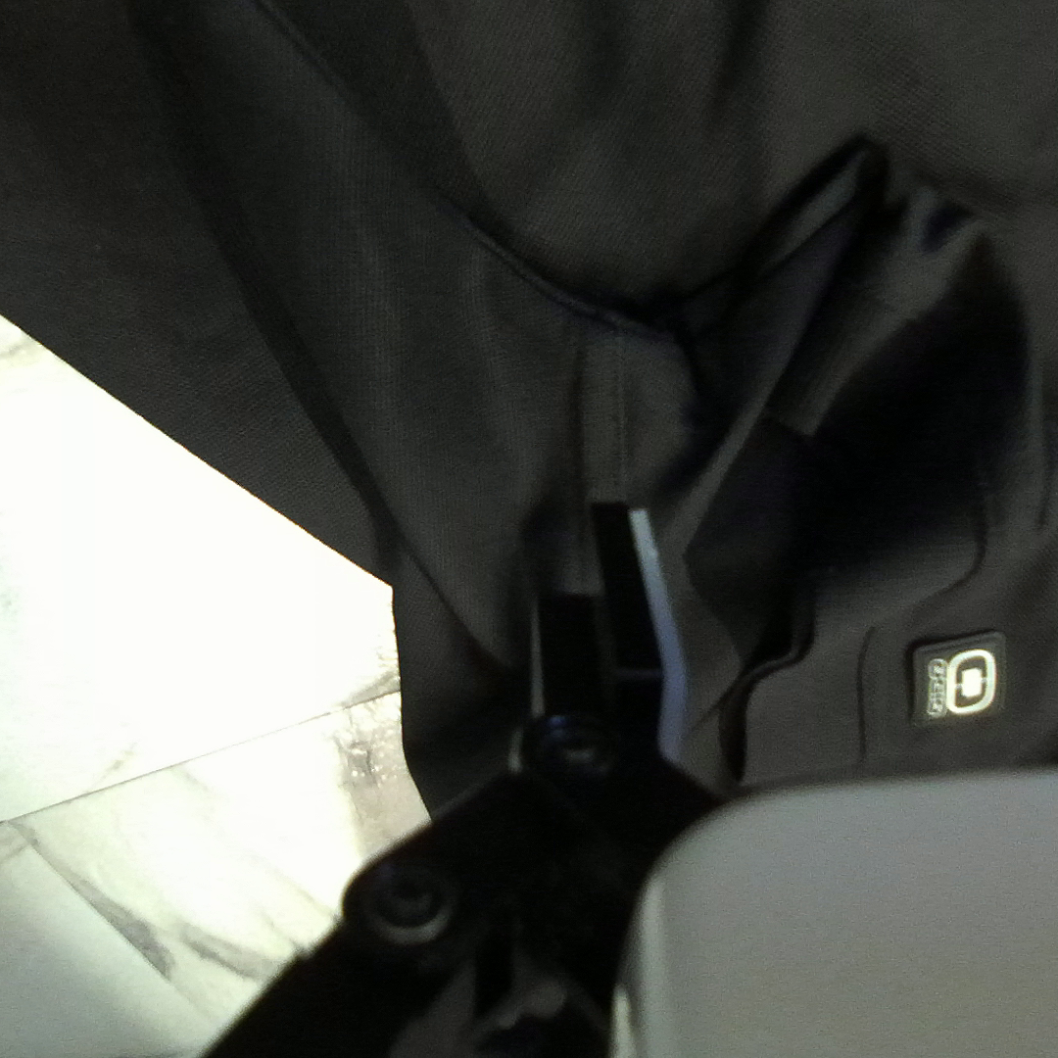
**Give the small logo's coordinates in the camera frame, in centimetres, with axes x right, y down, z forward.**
(10.7, 3.1, 24.6)

